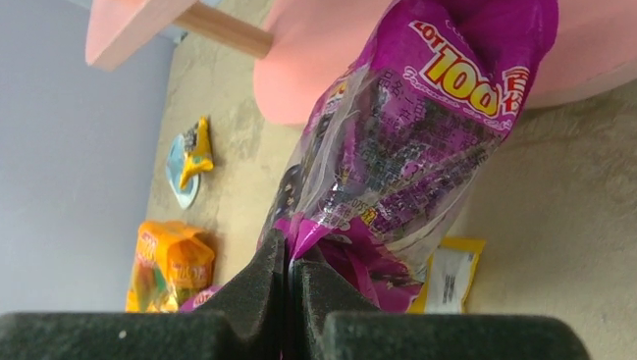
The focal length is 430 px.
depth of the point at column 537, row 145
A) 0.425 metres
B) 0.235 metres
B) 0.235 metres
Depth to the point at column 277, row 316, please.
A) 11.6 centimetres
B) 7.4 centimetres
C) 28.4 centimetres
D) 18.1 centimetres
B) 7.4 centimetres
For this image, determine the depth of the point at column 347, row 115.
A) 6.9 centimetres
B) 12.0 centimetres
B) 12.0 centimetres
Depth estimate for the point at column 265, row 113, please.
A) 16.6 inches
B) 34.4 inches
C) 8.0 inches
A) 16.6 inches
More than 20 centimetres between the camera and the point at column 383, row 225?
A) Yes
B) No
B) No
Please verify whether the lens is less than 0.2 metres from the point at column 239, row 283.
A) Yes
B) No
A) Yes
